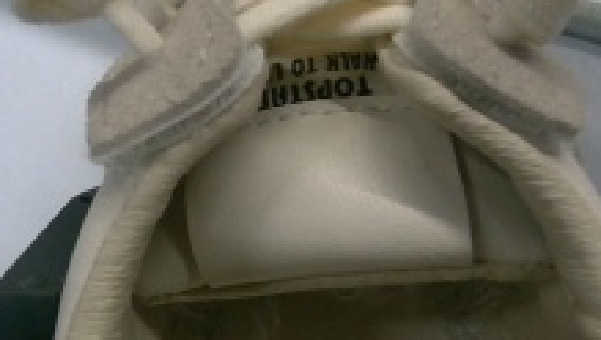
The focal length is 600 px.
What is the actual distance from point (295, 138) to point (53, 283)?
3.3cm

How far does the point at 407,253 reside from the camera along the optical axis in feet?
0.223

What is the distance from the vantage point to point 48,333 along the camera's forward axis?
6.7 cm

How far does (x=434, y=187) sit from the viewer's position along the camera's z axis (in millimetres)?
71

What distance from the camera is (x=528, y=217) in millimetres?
72

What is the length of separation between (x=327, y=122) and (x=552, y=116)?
0.083ft

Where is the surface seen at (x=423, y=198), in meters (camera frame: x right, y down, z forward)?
(0.014, 0.003, 0.070)

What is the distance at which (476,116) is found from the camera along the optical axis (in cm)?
6.9

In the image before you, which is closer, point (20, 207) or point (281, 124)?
point (281, 124)

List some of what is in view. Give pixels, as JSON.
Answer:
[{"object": "sneaker", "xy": [352, 311]}]

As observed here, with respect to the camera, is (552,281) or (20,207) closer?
(552,281)

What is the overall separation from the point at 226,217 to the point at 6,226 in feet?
0.335

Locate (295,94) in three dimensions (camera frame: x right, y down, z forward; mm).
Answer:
(-1, -9, 74)

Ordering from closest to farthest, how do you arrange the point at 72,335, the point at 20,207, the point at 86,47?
the point at 72,335
the point at 20,207
the point at 86,47

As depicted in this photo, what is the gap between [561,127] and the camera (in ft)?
0.224

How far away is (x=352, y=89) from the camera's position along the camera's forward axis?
0.073 m

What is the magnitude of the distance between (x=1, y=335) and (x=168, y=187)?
25 millimetres

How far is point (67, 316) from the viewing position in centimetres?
6.3
